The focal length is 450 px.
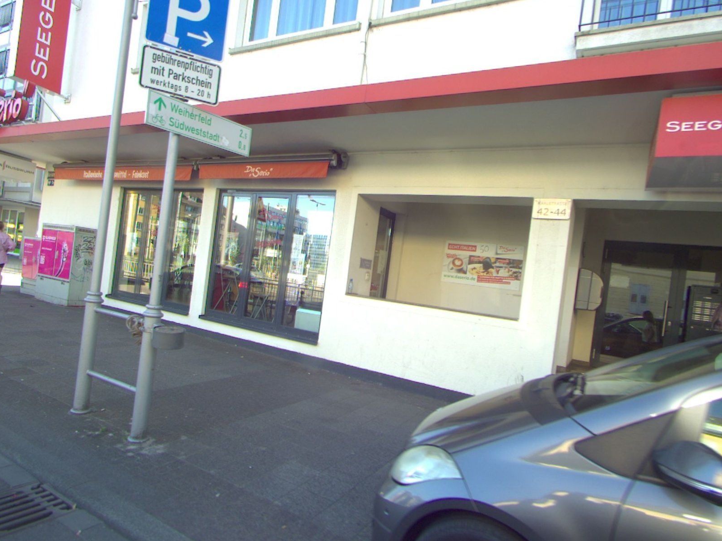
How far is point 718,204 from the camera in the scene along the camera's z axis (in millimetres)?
4883

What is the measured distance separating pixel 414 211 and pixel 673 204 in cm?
429

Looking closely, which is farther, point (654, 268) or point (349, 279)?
point (654, 268)

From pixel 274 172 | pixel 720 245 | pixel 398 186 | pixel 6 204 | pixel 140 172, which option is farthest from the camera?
pixel 6 204

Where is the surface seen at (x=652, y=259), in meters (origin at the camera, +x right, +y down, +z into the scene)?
(8.57, -0.31, 13.42)

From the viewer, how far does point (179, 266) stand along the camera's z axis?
14.5 meters

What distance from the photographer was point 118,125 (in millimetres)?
3865

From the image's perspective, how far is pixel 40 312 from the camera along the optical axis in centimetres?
863

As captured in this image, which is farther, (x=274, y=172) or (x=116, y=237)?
(x=116, y=237)

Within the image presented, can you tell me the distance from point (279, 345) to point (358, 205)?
2.57 metres

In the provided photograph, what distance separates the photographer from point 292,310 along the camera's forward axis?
7628 millimetres

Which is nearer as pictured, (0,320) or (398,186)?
(398,186)

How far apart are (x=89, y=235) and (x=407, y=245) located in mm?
7115

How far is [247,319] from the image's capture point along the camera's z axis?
25.5 ft

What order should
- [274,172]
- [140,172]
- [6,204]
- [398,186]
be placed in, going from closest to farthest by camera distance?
1. [398,186]
2. [274,172]
3. [140,172]
4. [6,204]

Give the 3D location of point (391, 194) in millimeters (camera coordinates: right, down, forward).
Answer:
(447, -1068, 6561)

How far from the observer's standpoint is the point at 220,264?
27.9ft

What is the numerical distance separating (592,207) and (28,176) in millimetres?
12749

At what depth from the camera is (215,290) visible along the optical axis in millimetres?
8388

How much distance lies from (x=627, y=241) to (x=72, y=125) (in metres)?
10.2

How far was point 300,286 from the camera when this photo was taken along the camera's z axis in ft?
24.3

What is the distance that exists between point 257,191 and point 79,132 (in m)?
3.30

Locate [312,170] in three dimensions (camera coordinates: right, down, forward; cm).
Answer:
(-74, -147, 683)
